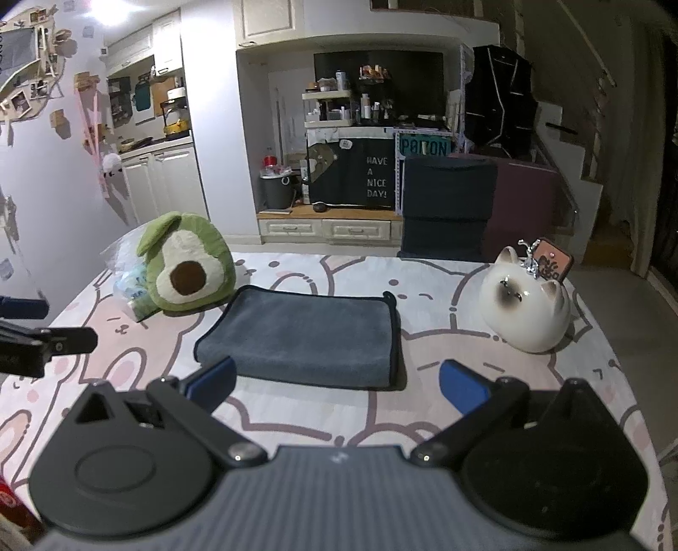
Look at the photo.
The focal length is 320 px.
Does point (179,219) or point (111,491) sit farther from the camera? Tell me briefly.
Of point (179,219) and point (111,491), the camera is farther from point (179,219).
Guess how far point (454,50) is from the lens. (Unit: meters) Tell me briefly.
In camera coordinates, point (454,50) has a depth of 1.6 m.
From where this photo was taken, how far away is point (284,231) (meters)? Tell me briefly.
The depth of point (284,231) is 2.4 m.
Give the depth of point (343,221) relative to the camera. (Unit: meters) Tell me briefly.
The camera is separated from point (343,221) by 2.2 m.
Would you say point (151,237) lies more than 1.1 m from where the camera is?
no
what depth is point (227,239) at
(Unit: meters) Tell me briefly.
The distance from the camera to point (227,239) is 2.5 m.
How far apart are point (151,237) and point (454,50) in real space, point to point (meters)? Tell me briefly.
The distance of point (151,237) from point (454,50) is about 2.1 m.
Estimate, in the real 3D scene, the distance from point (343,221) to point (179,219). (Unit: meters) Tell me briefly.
As the crow flies, point (343,221) to point (179,219) is 1.8 m.
